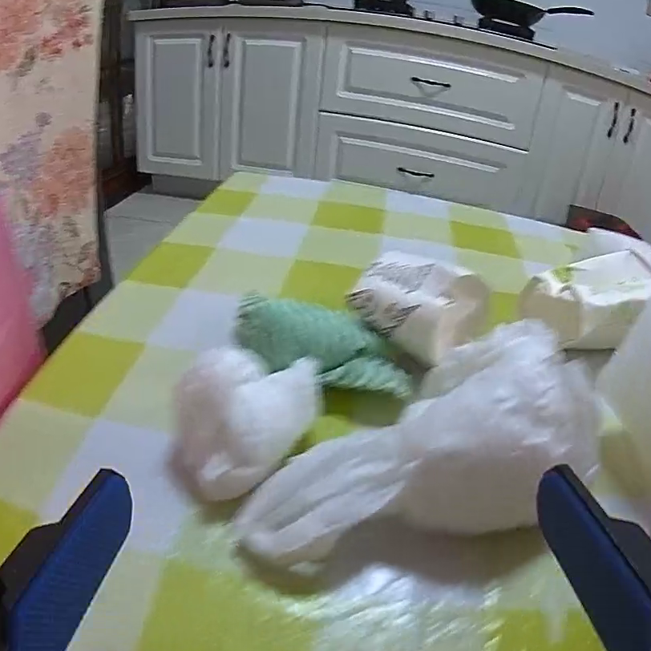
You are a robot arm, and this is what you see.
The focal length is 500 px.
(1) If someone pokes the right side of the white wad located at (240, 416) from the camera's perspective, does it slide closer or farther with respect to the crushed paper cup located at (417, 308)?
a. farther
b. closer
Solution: a.
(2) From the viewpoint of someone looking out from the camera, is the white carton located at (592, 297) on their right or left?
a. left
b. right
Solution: b.
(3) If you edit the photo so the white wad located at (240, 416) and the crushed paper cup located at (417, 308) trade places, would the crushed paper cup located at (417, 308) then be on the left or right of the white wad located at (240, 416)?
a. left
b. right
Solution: a.
